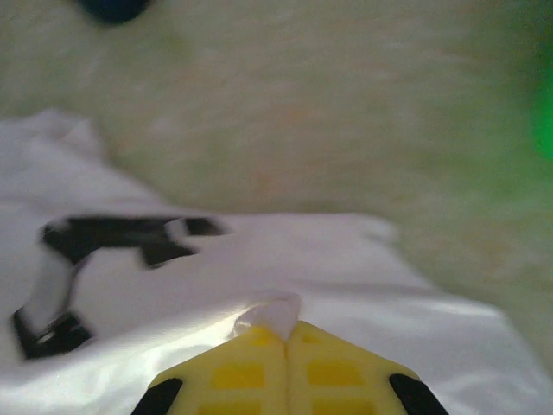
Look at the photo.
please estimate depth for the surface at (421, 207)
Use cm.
30.0

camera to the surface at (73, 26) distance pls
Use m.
0.349

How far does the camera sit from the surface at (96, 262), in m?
0.299

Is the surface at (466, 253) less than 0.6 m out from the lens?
yes

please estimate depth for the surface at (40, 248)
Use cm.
30.4

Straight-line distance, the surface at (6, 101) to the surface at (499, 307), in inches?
19.8

